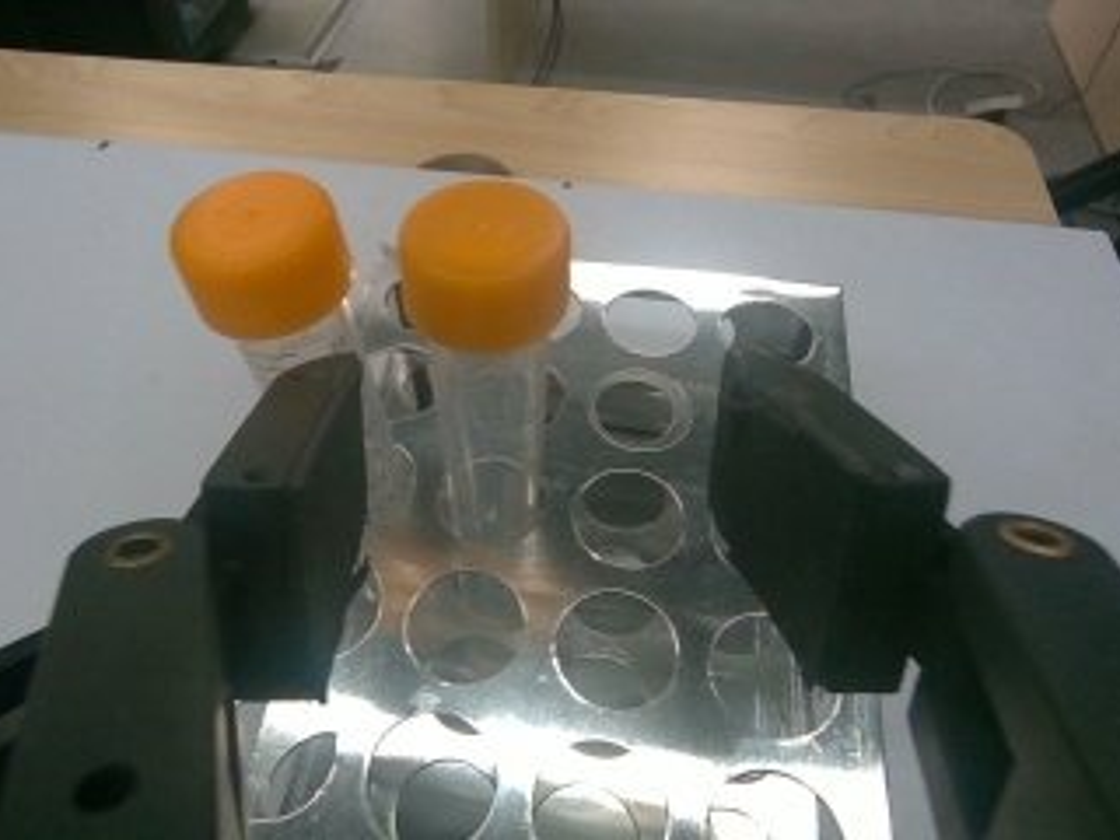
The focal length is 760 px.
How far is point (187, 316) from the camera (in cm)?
26.5
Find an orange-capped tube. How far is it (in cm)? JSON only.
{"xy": [484, 236], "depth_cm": 9.1}
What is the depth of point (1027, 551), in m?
0.067
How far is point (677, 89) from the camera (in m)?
1.563
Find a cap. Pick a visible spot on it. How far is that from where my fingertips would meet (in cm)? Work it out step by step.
Where the fingertips would meet: pixel (545, 464), depth ≈ 11.2 cm
Cap: pixel (260, 257), depth ≈ 9.0 cm
Forward = object depth - fingertip depth = 9.0 - 11.2 = -2.2 cm
Right of the fingertips ≈ -3.5 cm
Down from the fingertips ≈ -2.6 cm
Distance = √(forward² + right² + down²) = √((-2.2)² + (-3.5)² + (-2.6)²) = 4.9 cm
